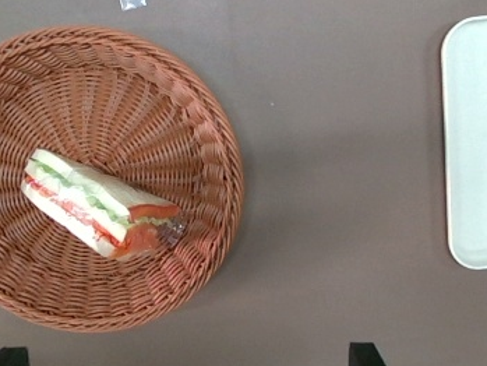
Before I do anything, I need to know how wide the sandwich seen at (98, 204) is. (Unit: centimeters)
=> About 6.4 centimeters
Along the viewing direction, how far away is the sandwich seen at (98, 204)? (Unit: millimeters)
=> About 460 millimeters
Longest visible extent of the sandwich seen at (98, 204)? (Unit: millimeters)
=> About 158 millimeters
